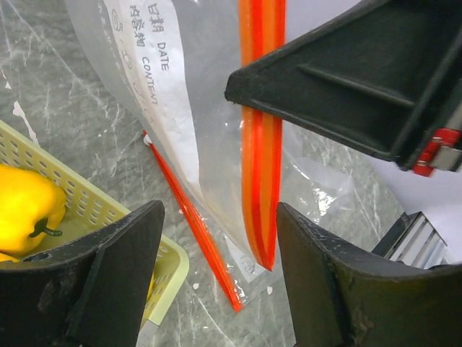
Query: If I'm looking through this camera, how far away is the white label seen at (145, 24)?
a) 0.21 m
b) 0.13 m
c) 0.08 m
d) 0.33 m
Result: b
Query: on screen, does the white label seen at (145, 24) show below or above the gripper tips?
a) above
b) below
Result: a
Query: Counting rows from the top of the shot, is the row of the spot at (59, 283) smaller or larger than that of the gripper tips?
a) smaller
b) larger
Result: b
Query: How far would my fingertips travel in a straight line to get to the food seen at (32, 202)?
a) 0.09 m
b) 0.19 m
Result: b
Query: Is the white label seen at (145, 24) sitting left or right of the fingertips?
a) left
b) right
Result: a
